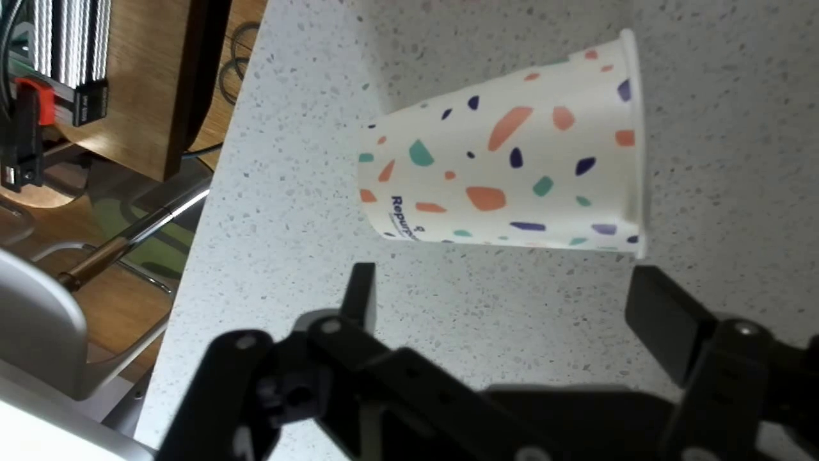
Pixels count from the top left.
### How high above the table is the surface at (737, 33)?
0 cm

